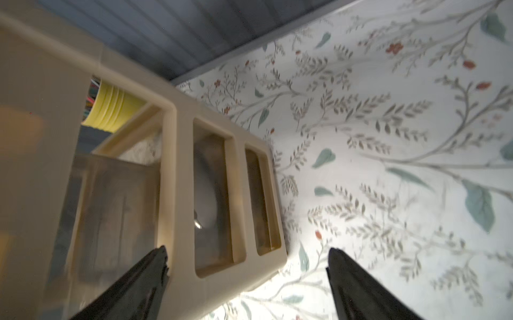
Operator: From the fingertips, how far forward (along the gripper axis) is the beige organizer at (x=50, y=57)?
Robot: about 4.7 cm
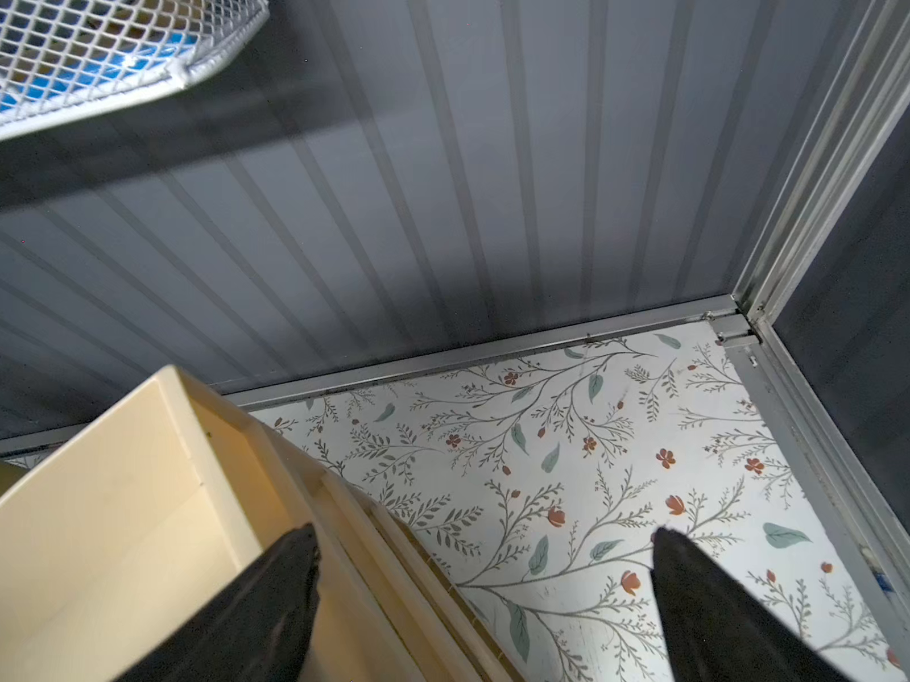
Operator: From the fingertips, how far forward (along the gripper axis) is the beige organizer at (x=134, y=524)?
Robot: about 5.2 cm
